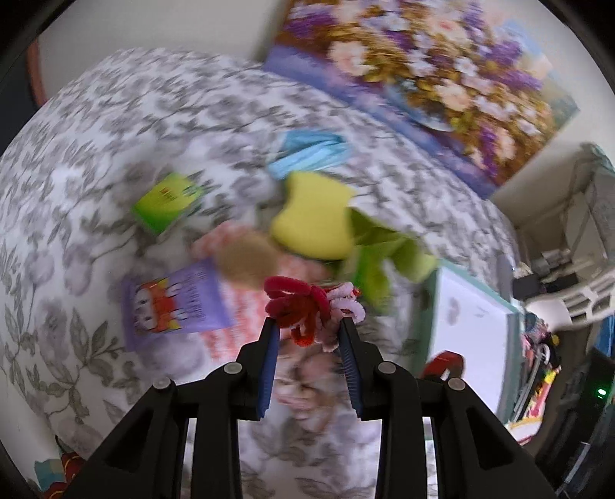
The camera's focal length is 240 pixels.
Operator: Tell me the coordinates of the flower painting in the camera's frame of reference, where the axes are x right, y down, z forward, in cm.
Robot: [25.7, -32.9, 27.7]
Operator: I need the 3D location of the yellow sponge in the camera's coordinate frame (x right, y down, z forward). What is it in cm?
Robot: [0.6, -3.4, 21.2]
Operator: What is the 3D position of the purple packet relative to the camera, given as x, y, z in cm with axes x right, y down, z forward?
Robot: [-9.7, 3.1, 17.0]
